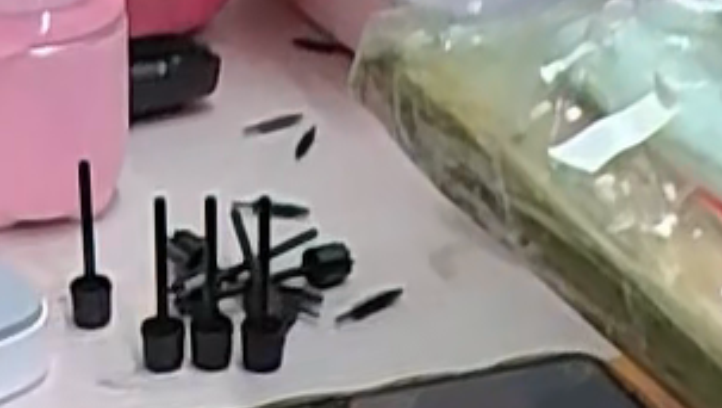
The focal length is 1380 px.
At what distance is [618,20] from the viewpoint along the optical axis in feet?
1.019

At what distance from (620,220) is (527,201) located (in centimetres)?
2.3

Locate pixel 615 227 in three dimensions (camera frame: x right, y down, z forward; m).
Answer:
(0.048, 0.004, 0.265)

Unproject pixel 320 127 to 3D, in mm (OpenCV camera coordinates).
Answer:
(-19, -35, 642)

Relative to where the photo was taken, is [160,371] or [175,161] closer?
[160,371]

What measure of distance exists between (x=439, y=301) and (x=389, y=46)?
0.184 metres

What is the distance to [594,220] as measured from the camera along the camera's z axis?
0.883 feet

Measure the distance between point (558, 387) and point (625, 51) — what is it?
189 millimetres

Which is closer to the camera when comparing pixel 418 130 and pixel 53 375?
pixel 418 130

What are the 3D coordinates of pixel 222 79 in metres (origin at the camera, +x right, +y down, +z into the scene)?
(-0.066, -0.059, 0.655)

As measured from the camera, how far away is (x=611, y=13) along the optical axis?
309 mm

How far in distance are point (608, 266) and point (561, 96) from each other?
5.3cm

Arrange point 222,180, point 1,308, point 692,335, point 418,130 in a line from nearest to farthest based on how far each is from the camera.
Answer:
point 692,335 → point 418,130 → point 1,308 → point 222,180

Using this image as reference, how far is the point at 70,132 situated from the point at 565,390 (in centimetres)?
20.5

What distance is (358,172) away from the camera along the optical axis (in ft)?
1.989

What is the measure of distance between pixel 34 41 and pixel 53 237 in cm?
8.8

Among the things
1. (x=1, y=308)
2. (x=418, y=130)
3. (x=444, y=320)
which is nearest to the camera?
(x=418, y=130)

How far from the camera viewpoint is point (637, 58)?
0.303 metres

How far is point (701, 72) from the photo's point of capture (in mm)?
292

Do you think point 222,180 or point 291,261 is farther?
point 222,180

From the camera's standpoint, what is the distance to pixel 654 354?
248 mm

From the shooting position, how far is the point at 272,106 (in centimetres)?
64.3

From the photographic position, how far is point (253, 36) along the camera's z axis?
762 millimetres
